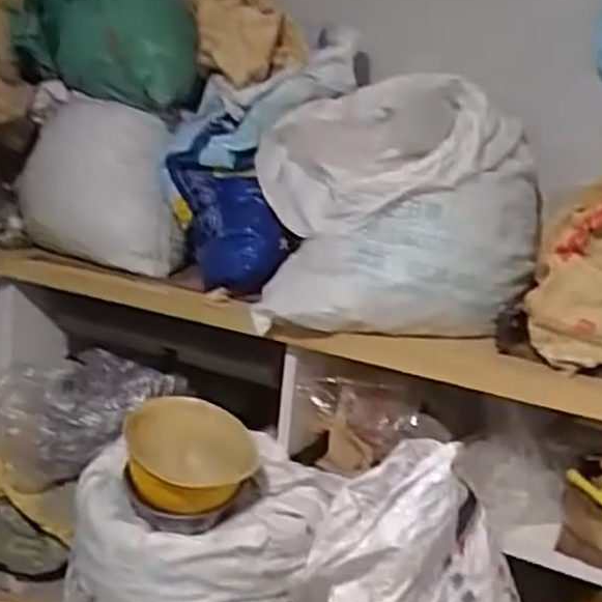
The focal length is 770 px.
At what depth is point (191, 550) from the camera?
1.230 m

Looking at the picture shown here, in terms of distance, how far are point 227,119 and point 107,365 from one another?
2.146 ft

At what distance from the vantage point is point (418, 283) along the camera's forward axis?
140.5cm

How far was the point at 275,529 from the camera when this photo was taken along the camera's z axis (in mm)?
1307

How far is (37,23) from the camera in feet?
5.621

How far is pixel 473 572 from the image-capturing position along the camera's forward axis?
117.0 cm

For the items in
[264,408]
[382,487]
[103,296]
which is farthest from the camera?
[264,408]

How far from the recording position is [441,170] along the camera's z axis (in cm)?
145.6

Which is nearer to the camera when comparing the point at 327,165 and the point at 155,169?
the point at 327,165

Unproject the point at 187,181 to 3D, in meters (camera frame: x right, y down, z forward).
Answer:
(-0.241, -0.252, 1.645)

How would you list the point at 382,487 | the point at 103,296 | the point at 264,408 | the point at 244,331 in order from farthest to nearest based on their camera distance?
the point at 264,408
the point at 103,296
the point at 244,331
the point at 382,487

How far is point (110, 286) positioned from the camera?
1.681m

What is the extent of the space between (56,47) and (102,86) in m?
0.134

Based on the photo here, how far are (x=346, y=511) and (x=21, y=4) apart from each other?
1.262 m

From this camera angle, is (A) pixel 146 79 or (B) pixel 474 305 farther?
(A) pixel 146 79

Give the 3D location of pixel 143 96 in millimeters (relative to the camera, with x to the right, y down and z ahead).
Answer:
(-347, -451, 1718)

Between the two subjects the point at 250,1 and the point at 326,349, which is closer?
the point at 326,349

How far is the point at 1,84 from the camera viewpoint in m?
1.686

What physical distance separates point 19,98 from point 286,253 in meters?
0.689

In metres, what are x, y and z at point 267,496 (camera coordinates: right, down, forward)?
(-0.058, 0.341, 1.344)

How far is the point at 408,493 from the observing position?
41.98 inches

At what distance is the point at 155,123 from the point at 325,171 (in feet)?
1.594

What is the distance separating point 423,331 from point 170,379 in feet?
2.297
